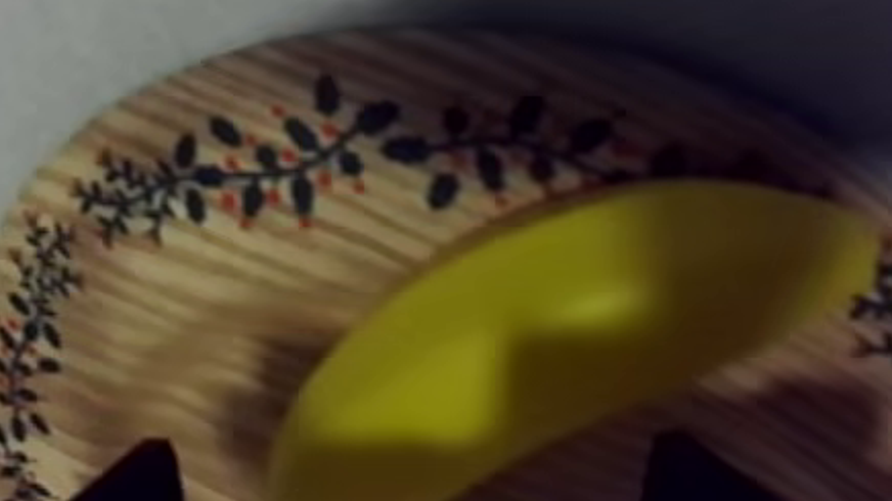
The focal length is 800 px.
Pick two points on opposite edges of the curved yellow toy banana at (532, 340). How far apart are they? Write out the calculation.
Real span ≈ 3.5 cm
Edge pixels: (469, 248), (588, 422)
Span in pixels = √((588 - 469)² + (422 - 248)²) = 211 px
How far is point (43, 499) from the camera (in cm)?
22.1
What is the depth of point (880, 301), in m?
0.123
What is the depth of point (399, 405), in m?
0.131
